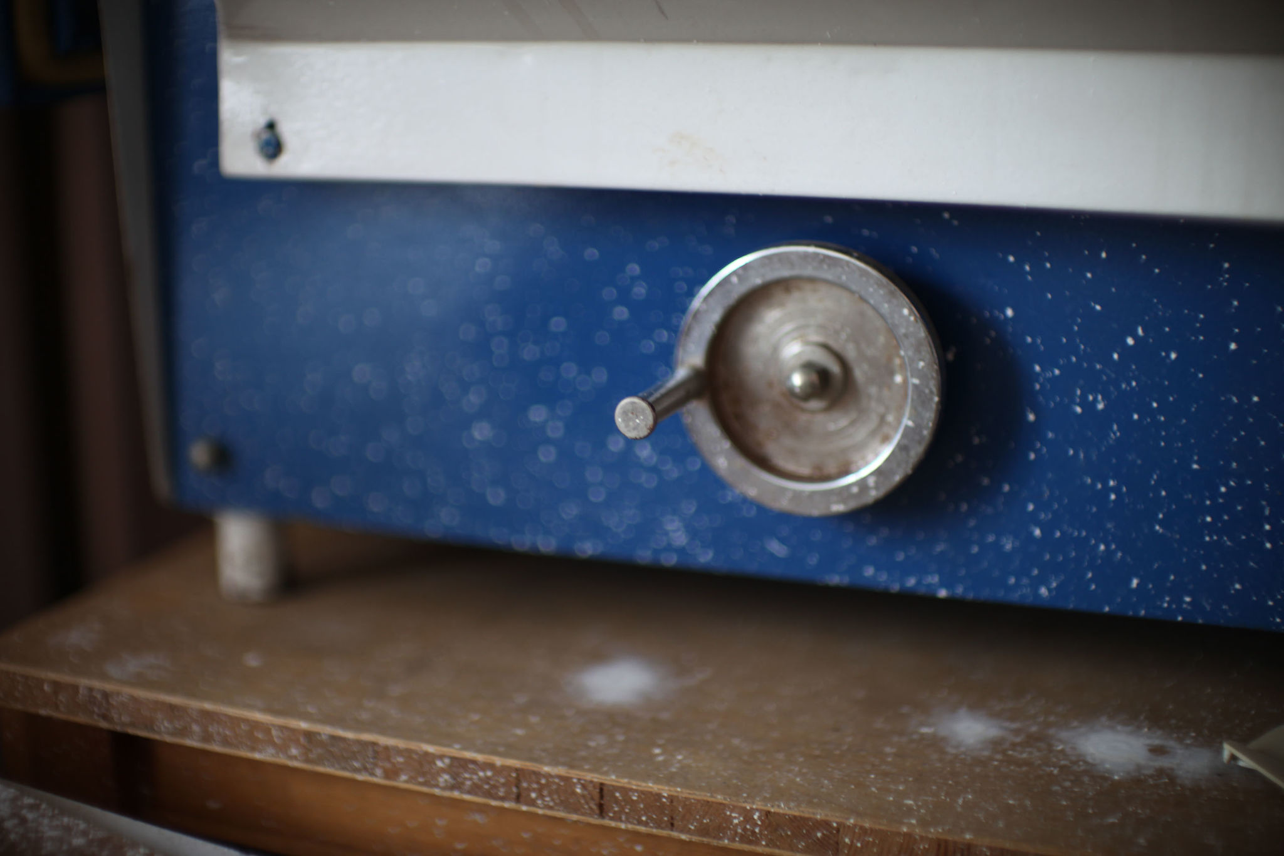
**Question:** Can you see whether the circular metal dial at pixel [810, 379] or the white painted leg at pixel [249, 557] is farther from the camera?
**Answer:** The white painted leg.

**Question:** Would you say the white painted leg at pixel [249, 557] is wider than 1.5 centimeters? (Y/N)
**Answer:** Y.

**Question:** Exceeds 4.1 centimeters in width: the circular metal dial at pixel [810, 379]? (Y/N)
**Answer:** Y.

